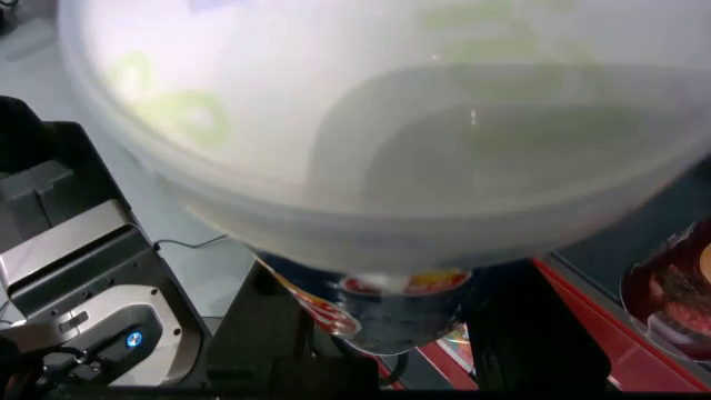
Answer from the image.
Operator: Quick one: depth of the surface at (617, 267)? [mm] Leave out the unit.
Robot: 238
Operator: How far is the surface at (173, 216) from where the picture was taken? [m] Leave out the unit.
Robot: 1.384
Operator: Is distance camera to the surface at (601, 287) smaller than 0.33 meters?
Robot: Yep
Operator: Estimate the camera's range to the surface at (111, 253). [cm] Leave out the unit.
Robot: 46.7
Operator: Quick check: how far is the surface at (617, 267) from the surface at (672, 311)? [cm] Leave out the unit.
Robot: 4.9
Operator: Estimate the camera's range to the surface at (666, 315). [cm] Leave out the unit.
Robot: 19.5
